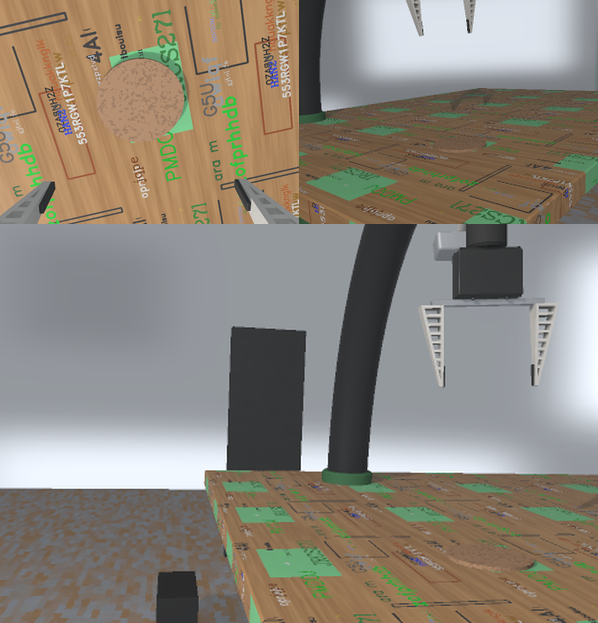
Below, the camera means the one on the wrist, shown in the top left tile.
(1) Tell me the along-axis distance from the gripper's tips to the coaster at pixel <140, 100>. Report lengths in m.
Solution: 0.171 metres
